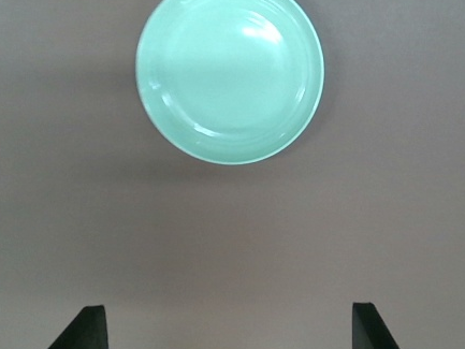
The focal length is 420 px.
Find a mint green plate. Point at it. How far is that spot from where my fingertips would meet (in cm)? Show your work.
Where the fingertips would meet: at (229, 310), depth ≈ 16.4 cm
Mint green plate: at (229, 66), depth ≈ 46.0 cm
Ahead = object depth - fingertip depth = 46.0 - 16.4 = 29.6 cm
Right of the fingertips ≈ -2.0 cm
Down from the fingertips ≈ -16.3 cm
Straight-line distance = √(ahead² + right² + down²) = √(29.6² + (-2.0)² + (-16.3)²) = 33.9 cm
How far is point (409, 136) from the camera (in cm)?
47.4
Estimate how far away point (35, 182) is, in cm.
51.1
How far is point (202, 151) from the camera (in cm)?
47.1
